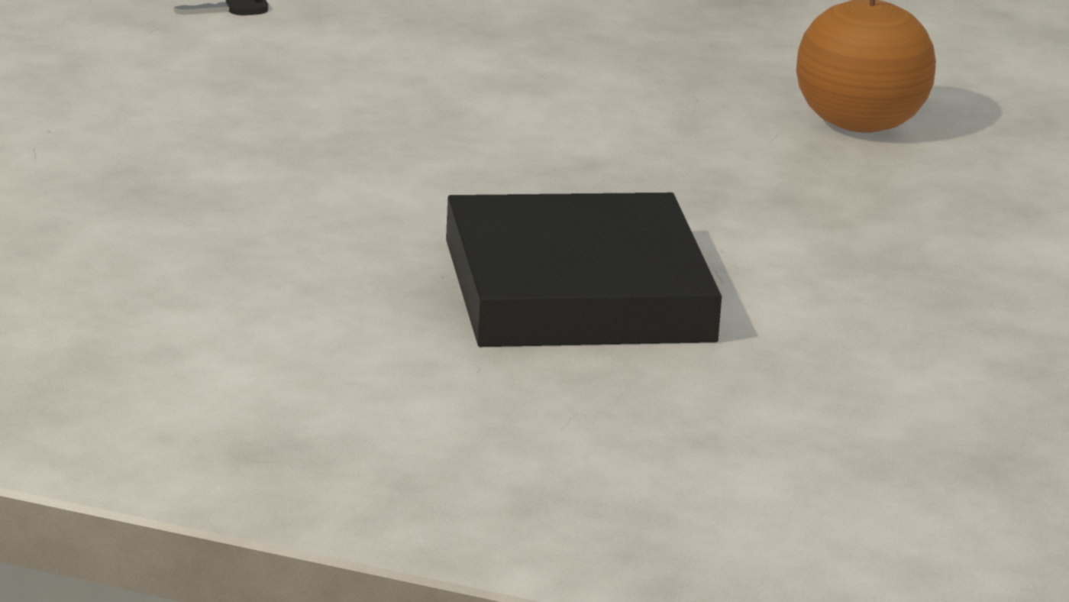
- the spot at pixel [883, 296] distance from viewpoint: 1.31 m
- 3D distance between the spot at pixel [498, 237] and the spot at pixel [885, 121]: 0.24 m
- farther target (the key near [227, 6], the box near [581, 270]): The key
